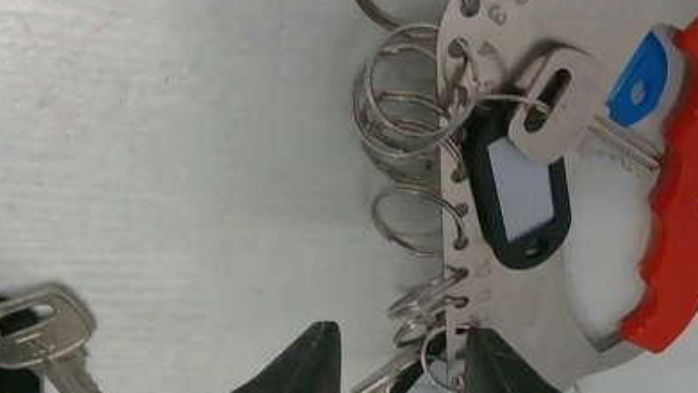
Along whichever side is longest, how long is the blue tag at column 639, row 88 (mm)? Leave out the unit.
19
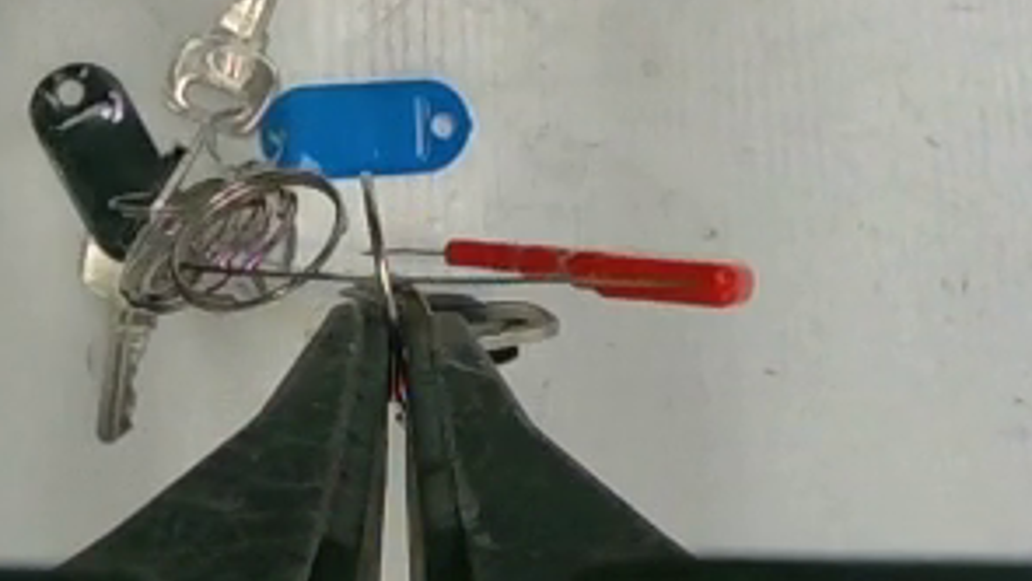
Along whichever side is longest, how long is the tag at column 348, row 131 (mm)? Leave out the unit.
50
